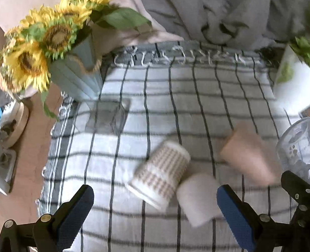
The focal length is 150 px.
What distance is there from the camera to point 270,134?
0.881 feet

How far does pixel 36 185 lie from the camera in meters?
0.27

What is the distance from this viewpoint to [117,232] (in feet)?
0.69

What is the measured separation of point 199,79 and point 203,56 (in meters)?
0.08

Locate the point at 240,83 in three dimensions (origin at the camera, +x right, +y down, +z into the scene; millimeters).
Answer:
(222, -116, 348)

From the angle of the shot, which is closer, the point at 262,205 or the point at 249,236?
the point at 249,236

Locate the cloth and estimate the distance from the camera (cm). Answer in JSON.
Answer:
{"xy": [157, 248], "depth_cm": 19.1}

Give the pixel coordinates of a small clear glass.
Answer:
(109,118)

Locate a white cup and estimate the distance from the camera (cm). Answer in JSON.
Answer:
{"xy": [198, 200], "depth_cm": 17.5}

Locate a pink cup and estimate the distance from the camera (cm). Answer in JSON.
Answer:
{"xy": [244, 155], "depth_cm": 19.9}

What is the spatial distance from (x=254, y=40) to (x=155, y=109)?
337 mm

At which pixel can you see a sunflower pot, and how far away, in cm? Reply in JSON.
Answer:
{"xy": [77, 75], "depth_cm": 28.9}

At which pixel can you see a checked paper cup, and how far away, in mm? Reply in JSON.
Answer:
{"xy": [161, 173], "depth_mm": 198}

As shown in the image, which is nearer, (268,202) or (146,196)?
(146,196)

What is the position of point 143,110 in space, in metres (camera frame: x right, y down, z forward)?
(-0.025, -0.034, 0.333)

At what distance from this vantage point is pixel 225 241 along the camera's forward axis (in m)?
0.18

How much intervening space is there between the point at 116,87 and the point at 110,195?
0.26 m

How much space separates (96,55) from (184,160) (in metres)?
0.29

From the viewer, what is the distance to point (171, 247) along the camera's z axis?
0.19m

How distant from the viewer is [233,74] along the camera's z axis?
36.6 centimetres

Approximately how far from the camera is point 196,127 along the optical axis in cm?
29.7

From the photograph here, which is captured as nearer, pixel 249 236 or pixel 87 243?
pixel 249 236

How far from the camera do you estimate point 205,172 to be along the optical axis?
247mm
